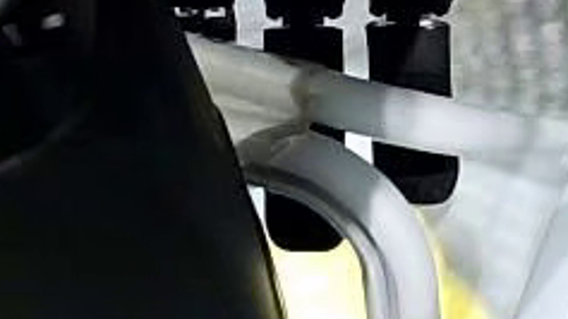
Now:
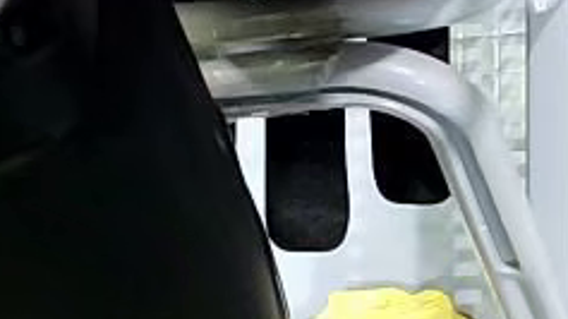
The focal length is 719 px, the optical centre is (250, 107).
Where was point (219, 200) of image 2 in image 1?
on the gripper
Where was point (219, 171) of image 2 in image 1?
on the gripper
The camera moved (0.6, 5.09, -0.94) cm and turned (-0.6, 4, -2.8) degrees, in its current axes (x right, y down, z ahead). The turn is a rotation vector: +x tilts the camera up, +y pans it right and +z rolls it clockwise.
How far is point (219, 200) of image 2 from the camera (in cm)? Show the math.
Match in image 1: it moves with the camera, so can't triangulate
Depth by eye ≈ 7.8 cm
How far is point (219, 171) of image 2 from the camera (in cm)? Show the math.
Match in image 1: it moves with the camera, so can't triangulate
Depth by eye ≈ 7.8 cm
